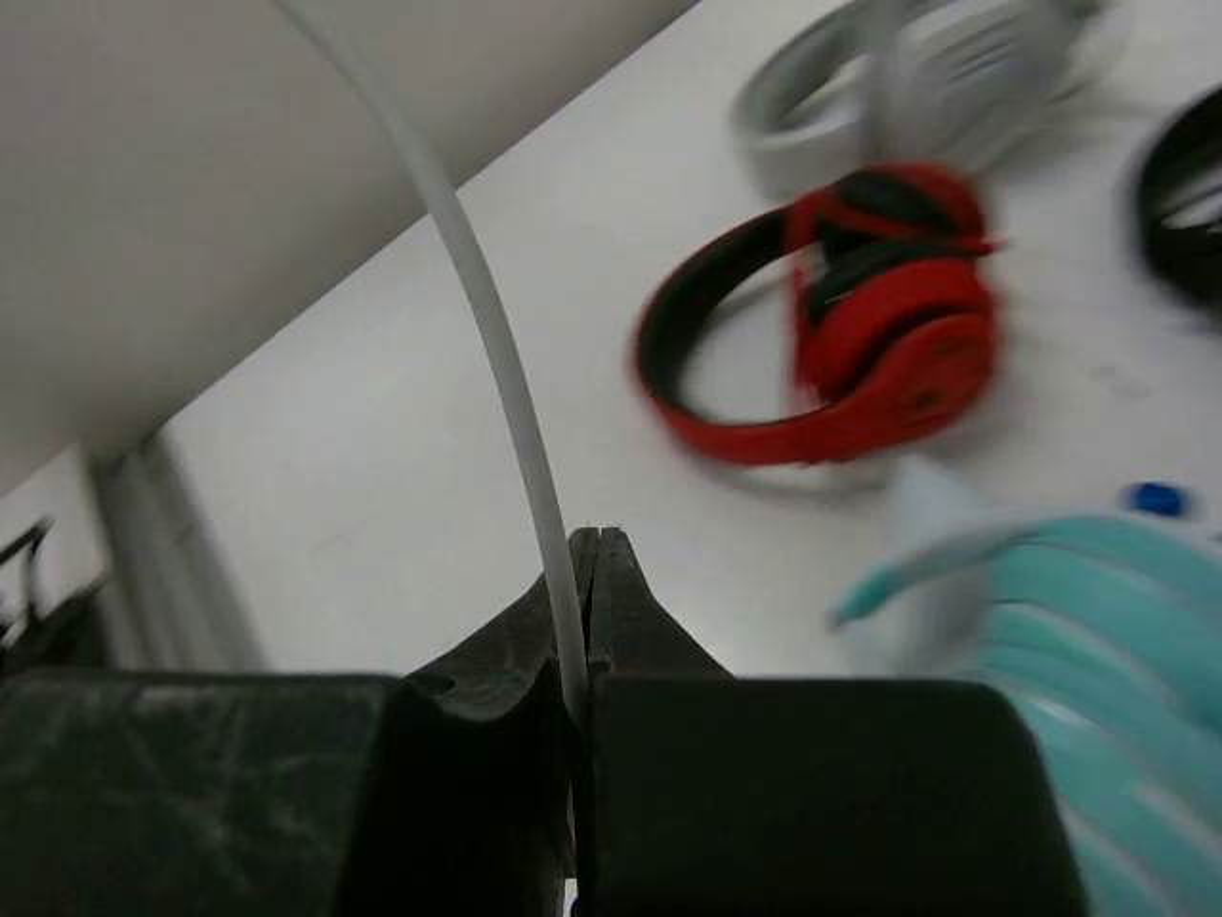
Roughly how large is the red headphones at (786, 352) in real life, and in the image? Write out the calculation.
Actual size ≈ 15.2 cm
Edge pixels: (659, 411), (975, 265)
Size in pixels = √((975 - 659)² + (411 - 265)²) = 348 px
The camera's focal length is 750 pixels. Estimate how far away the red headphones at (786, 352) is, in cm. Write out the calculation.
Distance from the camera = focal length × actual size / size in pixels = 750 × 15.2 / 348 = 32.8 cm
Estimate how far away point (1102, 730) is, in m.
0.190
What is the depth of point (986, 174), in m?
0.440
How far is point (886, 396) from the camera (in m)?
0.304
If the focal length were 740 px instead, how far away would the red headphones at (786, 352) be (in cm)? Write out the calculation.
Distance from the camera = focal length × actual size / size in pixels = 740 × 15.2 / 348 = 32.3 cm
